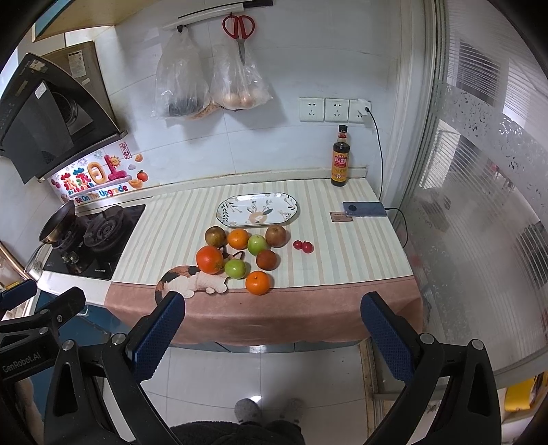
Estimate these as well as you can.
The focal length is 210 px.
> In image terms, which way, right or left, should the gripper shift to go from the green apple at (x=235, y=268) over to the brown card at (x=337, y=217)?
right
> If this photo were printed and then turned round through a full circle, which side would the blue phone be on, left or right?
right
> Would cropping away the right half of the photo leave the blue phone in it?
no
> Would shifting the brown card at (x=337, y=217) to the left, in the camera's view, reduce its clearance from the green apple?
yes
